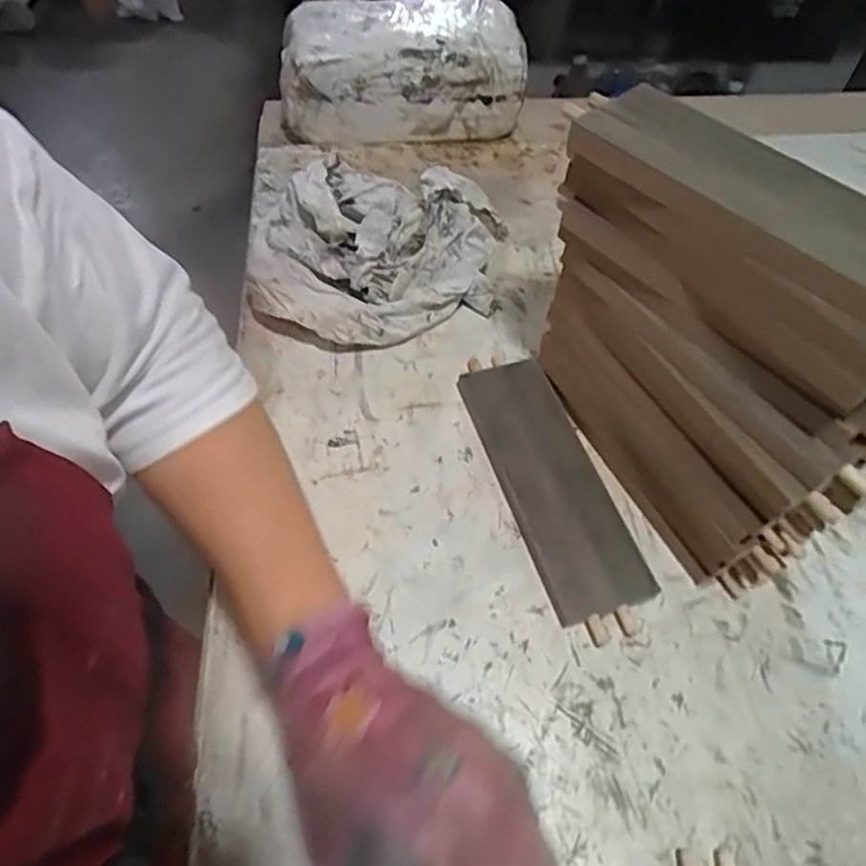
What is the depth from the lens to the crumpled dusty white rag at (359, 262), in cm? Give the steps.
Edges: (251, 235), (504, 235)
Actual size across the line of sight ≈ 21.2 cm
Size in pixels = 504 - 251 = 253 px
Focal length ≈ 650 px
Depth = focal length · actual size / size in pixels = 650 · 21.2 / 253 = 54.5 cm
